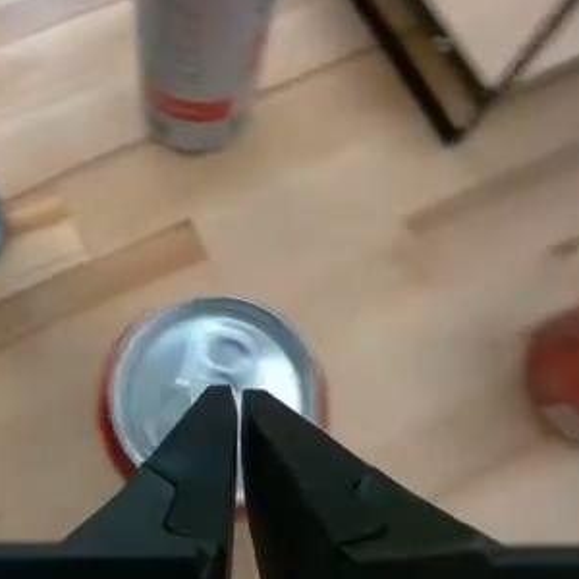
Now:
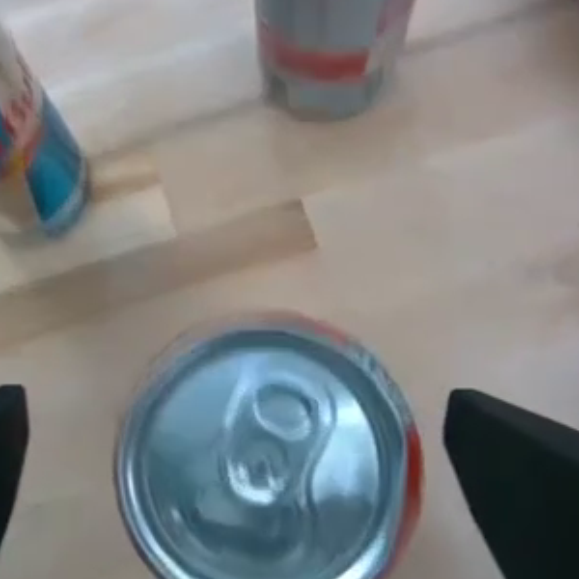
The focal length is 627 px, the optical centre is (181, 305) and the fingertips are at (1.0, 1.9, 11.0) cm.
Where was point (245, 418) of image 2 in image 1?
[199, 363]
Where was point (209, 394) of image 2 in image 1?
[170, 353]
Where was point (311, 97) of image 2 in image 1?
[190, 135]
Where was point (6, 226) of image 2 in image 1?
out of view
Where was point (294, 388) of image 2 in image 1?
[231, 338]
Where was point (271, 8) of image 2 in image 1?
[151, 66]
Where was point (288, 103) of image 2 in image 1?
[170, 141]
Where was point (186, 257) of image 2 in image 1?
[100, 276]
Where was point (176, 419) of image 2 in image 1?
[150, 373]
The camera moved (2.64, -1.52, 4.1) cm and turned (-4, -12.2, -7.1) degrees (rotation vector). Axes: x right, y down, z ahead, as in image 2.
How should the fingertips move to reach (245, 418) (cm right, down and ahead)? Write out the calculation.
Match in image 1: (199, 363)
Lens distortion: small
Without the rotation = (199, 363) rotated by (4, 12.2, 7.1) degrees = (330, 330)
Shift in y = 330 − 418 = -88 px
Pixels from centre = 330 − 305 = 25 px
Depth = (focal length × move down − pixels from centre × move ahead) / shift = (627 × (-1.52) − 25 × 4.1) / (-88) = (-953.04 − 102.5) / (-88) = -1055.54 / (-88) = 12.0 cm
Right of the camera = (x − centre x) × depth / focal length = (245 − 181) × 12.0 / 627 = 1.2 cm
Down from the camera = (y − centre y) × depth / focal length = (418 − 305) × 12.0 / 627 = 2.2 cm
From the fingertips = (right, down, depth) − fingertips = (1.2, 2.2, 12.0) − (1.0, 1.9, 11.0) = (0.2, 0.3, 1.0) cm
Between the fingers? maybe
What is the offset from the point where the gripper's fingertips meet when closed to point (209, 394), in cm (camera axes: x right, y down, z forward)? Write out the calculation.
Match in image 1: (170, 353)
Lens distortion: small
Without the rotation = (170, 353) rotated by (4, 12.2, 7.1) degrees = (301, 316)
Shift in x = 301 − 209 = 92 px
Pixels from centre = 301 − 181 = 120 px
Depth = (focal length × move right − pixels from centre × move ahead) / shift = (627 × 2.64 − 120 × 4.1) / 92 = (1655.28 − 492) / 92 = 1163.28 / 92 = 12.6 cm
Right of the camera = (x − centre x) × depth / focal length = (209 − 181) × 12.6 / 627 = 0.6 cm
Down from the camera = (y − centre y) × depth / focal length = (394 − 305) × 12.6 / 627 = 1.8 cm
From the fingertips = (right, down, depth) − fingertips = (0.6, 1.8, 12.6) − (1.0, 1.9, 11.0) = (-0.4, -0.1, 1.6) cm
Between the fingers? no
